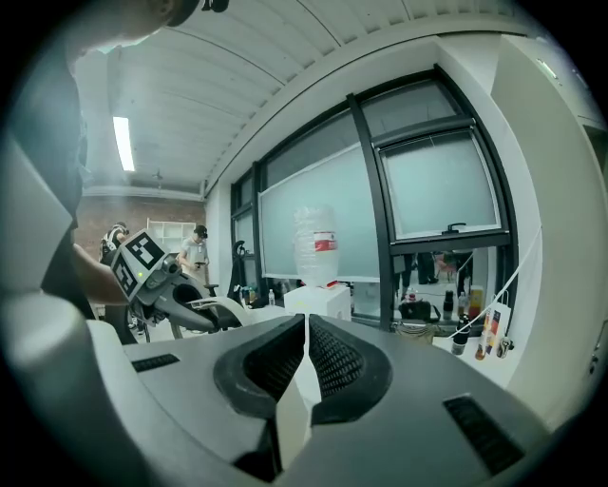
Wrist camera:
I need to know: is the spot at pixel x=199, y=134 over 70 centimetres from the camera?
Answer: Yes
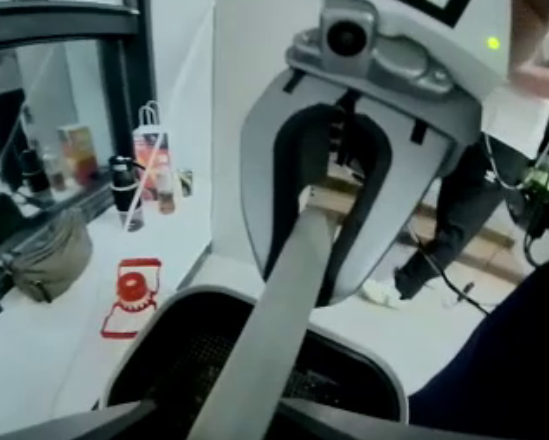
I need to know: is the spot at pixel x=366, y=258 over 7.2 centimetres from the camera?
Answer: Yes
